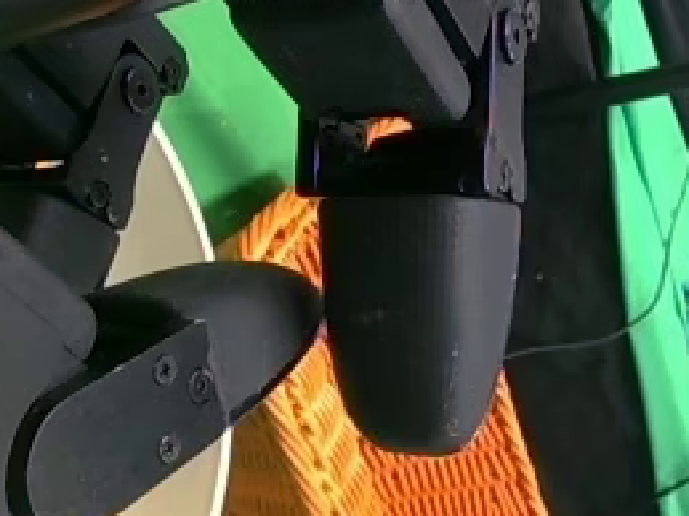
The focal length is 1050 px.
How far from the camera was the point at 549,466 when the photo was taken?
3.384 feet

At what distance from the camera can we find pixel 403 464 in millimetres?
559

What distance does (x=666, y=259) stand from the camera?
963 mm

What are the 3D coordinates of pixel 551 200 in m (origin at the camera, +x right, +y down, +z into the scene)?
(0.186, -0.052, 0.930)

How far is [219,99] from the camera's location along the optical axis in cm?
50.4

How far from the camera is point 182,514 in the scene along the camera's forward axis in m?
0.321

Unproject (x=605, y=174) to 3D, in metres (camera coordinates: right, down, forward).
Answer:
(0.229, -0.074, 0.909)

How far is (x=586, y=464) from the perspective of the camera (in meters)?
1.019

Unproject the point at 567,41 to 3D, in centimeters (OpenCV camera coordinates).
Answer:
(18.7, -18.2, 86.4)

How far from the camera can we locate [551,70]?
87.9 centimetres

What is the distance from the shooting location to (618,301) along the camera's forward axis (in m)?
0.946

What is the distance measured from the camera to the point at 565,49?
2.848ft
